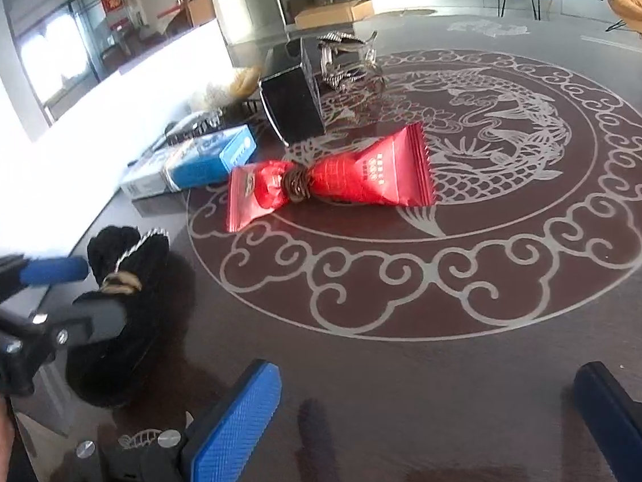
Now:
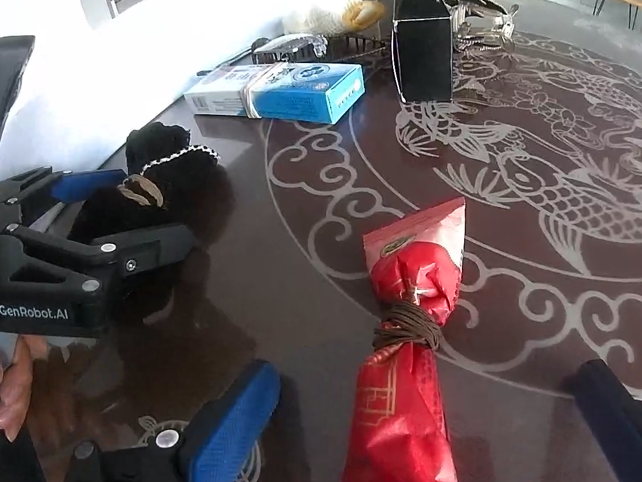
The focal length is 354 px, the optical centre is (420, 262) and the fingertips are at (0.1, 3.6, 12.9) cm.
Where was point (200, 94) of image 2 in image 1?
[131, 182]
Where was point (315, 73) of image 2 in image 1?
[213, 141]
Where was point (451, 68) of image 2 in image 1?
[321, 106]
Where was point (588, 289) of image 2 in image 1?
[444, 247]
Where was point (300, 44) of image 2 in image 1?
[198, 120]
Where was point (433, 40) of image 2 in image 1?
[295, 88]
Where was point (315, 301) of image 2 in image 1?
[227, 315]
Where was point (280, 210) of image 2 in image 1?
[200, 256]
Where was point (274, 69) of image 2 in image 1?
[183, 147]
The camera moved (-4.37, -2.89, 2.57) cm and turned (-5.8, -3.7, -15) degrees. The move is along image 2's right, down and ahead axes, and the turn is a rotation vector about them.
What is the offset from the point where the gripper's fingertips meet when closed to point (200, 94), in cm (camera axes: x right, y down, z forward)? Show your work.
In image 1: (131, 182)
Lens distortion: too large to triangulate
Estimated depth ≈ 20.5 cm
Right of the camera ≈ -16.5 cm
Down from the camera ≈ -12.6 cm
Offset = (right, down, depth) - fingertips = (-16.5, -12.6, 20.5) - (0.1, 3.6, 12.9) = (-16.6, -16.2, 7.6) cm
Is that point where the fingertips would close? no
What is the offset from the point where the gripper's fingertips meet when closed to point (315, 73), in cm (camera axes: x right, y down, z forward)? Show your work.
In image 1: (213, 141)
Lens distortion: too large to triangulate
Estimated depth ≈ 19.5 cm
Right of the camera ≈ -6.7 cm
Down from the camera ≈ -12.0 cm
Offset = (right, down, depth) - fingertips = (-6.7, -12.0, 19.5) - (0.1, 3.6, 12.9) = (-6.8, -15.6, 6.6) cm
Is that point where the fingertips would close? no
